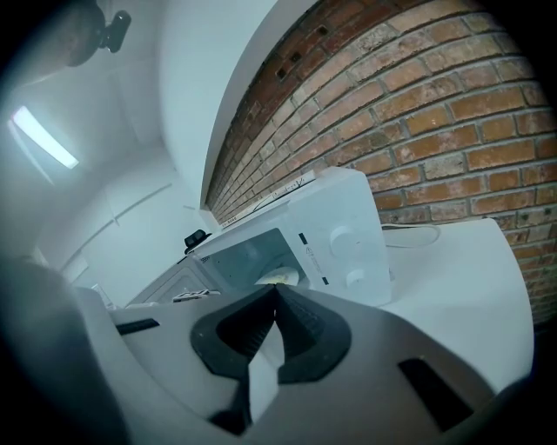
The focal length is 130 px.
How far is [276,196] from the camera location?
0.795ft

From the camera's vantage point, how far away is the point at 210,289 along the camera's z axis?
1.132ft

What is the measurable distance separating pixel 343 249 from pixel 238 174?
0.867 m

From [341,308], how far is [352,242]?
0.097 meters

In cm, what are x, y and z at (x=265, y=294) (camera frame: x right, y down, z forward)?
(-1.0, 5.3, 8.8)

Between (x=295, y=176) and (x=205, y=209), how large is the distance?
219.3 cm

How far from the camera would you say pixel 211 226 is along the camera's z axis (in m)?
2.257

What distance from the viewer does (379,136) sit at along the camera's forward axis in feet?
0.855

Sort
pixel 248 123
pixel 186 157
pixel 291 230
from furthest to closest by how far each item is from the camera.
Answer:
pixel 186 157
pixel 248 123
pixel 291 230

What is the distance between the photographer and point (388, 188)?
31.2 cm

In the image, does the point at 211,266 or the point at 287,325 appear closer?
the point at 287,325

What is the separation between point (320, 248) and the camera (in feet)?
0.576

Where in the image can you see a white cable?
(439, 233)

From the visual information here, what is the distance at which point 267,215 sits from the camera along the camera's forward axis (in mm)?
213

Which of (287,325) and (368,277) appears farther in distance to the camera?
(368,277)

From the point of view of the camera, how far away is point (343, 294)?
0.660 feet

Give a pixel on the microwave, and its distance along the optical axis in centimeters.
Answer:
(340, 227), 15.0 centimeters

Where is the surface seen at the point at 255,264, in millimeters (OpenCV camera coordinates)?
(-102, 188, 545)

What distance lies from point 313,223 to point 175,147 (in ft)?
6.456
